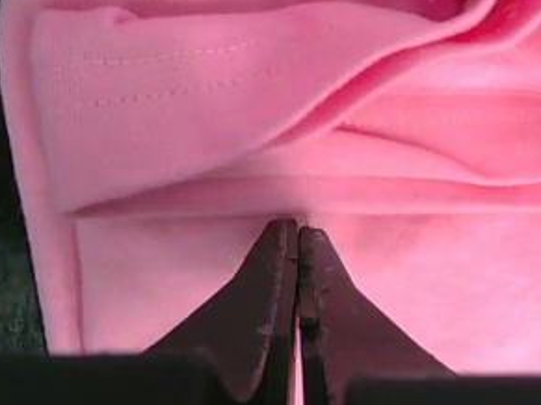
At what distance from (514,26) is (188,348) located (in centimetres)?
9.2

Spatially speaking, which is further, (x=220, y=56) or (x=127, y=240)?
(x=127, y=240)

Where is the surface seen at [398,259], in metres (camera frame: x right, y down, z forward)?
(0.029, 0.013, 0.166)

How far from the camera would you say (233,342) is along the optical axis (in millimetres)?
85

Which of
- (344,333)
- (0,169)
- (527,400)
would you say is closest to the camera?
(527,400)

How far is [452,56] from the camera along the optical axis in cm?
13.6

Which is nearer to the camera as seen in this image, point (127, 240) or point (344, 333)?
point (344, 333)

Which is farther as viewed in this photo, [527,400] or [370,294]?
[370,294]

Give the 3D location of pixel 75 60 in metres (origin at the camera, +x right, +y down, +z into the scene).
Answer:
(-0.033, -0.024, 0.124)

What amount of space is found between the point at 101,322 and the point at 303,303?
0.071 m

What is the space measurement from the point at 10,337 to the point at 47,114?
0.062m

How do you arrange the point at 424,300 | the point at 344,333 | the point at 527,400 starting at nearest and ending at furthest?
the point at 527,400 < the point at 344,333 < the point at 424,300

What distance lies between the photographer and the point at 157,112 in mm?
125

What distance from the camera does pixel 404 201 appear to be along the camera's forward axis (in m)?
0.152

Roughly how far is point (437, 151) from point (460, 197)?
0.011m

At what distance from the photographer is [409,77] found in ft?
0.480

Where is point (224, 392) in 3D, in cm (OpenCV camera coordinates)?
(-0.3, 1.1, 4.3)

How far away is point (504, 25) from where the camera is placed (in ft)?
0.448

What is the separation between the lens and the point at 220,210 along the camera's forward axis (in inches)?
5.59

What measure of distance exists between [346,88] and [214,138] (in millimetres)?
27

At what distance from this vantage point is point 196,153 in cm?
12.5

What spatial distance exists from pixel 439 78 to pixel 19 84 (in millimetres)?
83

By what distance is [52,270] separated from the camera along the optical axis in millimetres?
152
